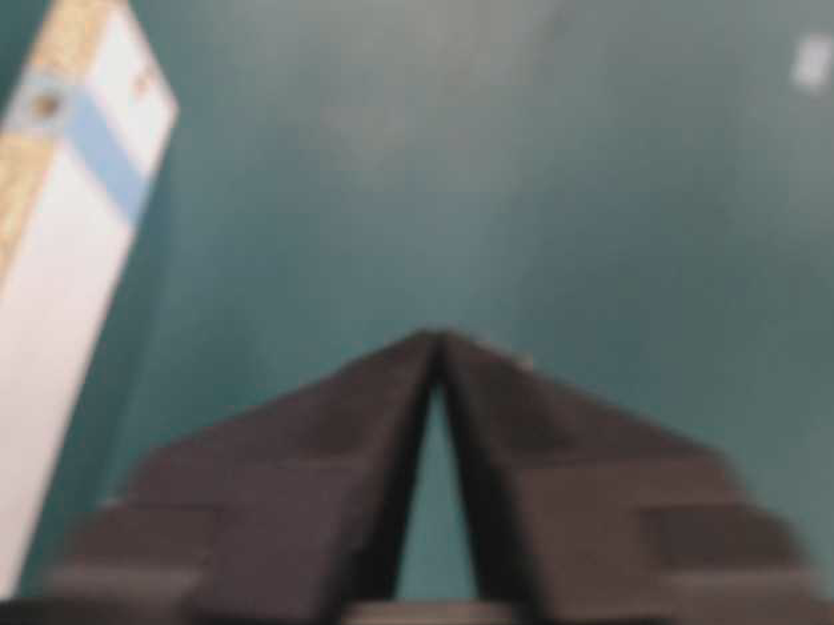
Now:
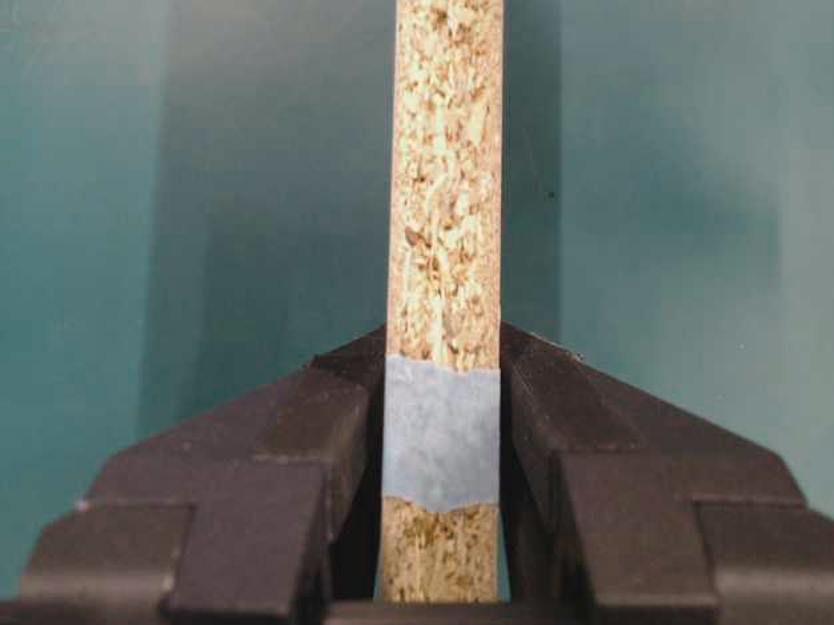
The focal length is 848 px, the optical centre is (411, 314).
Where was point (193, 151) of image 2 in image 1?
[571, 242]
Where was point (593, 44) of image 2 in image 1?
out of view
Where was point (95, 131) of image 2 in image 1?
[503, 220]
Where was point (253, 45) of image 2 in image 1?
[617, 179]
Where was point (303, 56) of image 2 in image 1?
[652, 189]
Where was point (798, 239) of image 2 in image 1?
out of view
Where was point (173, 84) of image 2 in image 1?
[560, 197]
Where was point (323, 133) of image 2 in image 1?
[665, 241]
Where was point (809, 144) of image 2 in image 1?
out of view
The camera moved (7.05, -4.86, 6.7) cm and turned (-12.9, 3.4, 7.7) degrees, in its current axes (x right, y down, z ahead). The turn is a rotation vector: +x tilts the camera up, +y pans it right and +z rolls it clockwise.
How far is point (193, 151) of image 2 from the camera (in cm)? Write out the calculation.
Same point in image 1: (571, 242)
Lens distortion: small
With the camera's turn undone = (571, 242) rotated by (12.9, -3.4, -7.7) degrees = (501, 26)
Parallax in x = 501 - 193 = 308 px
Pixels from centre = 501 - 411 = 90 px
Depth = (focal length * move right - pixels from centre * move ahead) / parallax = (848 * 7.05 - 90 * 6.7) / 308 = (5978.4 - 603) / 308 = 5375.4 / 308 = 17.5 cm
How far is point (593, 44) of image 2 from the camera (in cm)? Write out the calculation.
Same point in image 1: out of view, so can't triangulate
Estimated depth ~ 17.4 cm
